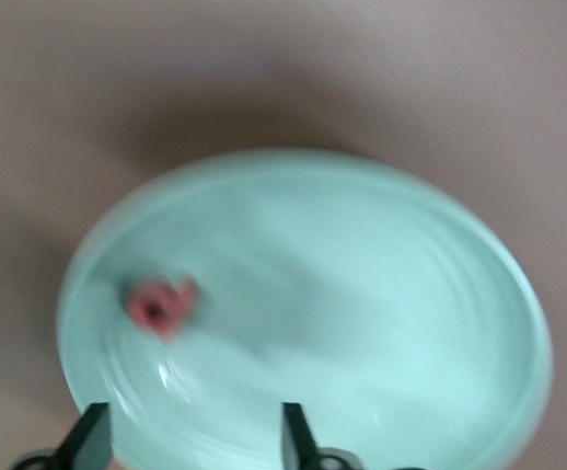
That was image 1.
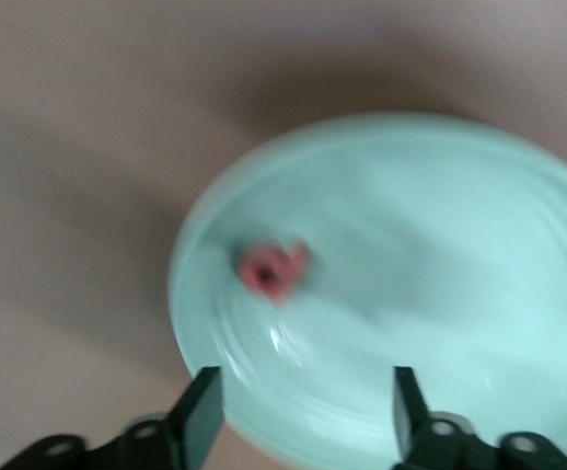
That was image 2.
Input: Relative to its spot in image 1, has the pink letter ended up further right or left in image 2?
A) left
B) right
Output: B
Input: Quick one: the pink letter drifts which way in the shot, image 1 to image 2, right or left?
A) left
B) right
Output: B
